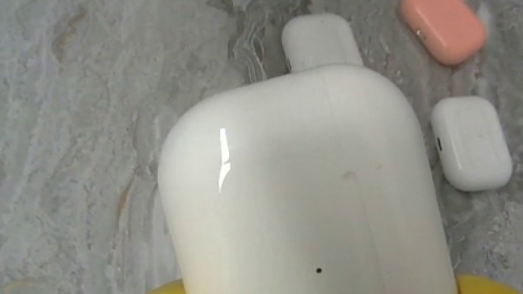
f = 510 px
In this image, is the small white case at pixel x=473, y=150 narrower than 0.7 inches? No
Distance of the small white case at pixel x=473, y=150 from the lens? Give it in inches. Around 11.8 inches
What's the distance from my viewpoint to the white charging case at pixel x=298, y=189? Give it in inches. Around 3.0 inches
